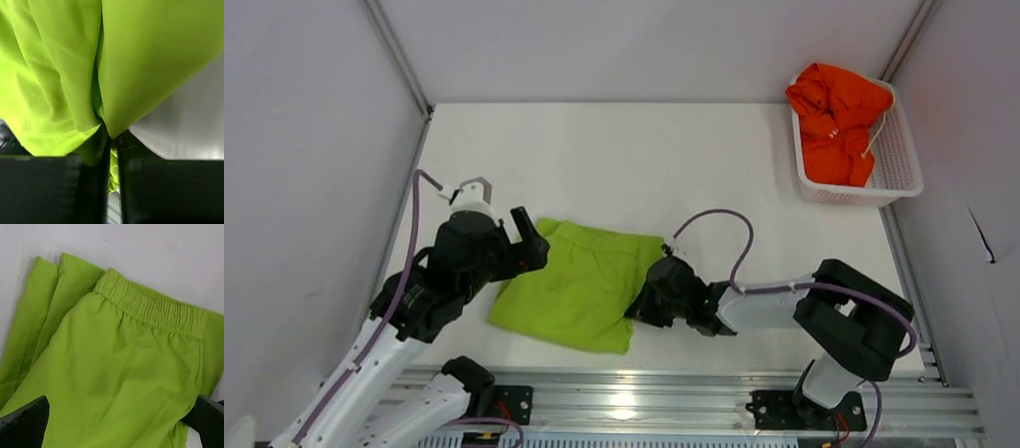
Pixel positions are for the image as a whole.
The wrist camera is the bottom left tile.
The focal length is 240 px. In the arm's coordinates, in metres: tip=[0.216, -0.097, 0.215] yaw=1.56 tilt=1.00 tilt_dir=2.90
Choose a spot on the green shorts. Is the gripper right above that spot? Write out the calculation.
Green shorts: pixel (122, 382)
Going straight down, the gripper lands at: (79, 393)
Offset right in the image ~ 0.058 m
Offset up in the image ~ 0.016 m
Image right, in the arm's axes = (cos(yaw), sin(yaw)) = (cos(1.56), sin(1.56)) = (0.011, 1.000)
Image up, in the arm's axes = (-sin(yaw), cos(yaw)) = (-1.000, 0.011)
Move = offset right * image right + offset up * image up = 0.058 * (0.011, 1.000) + 0.016 * (-1.000, 0.011) = (-0.015, 0.058) m
New position = tip + move = (0.216, -0.097) + (-0.015, 0.058) = (0.201, -0.039) m
Length of the move = sqrt((-0.015)**2 + 0.058**2) = 0.060 m
Lined up (within 0.02 m)? 0.060 >= 0.02, so no
